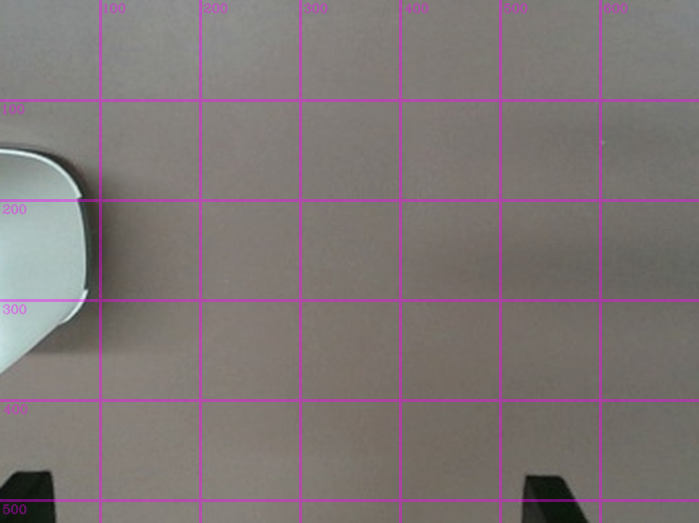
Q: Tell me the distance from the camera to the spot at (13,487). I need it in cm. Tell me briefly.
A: Close to 14.0cm.
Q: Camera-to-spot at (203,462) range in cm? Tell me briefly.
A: 63.8cm, roughly.
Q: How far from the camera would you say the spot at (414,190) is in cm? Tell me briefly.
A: The spot at (414,190) sits about 57.6cm away.
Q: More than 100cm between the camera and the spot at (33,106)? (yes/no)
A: no
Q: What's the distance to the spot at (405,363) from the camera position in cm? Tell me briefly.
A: It's 61.2cm away.
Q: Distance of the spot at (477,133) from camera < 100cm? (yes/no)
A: yes
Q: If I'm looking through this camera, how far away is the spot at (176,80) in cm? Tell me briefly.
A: Its depth is about 55.8cm.
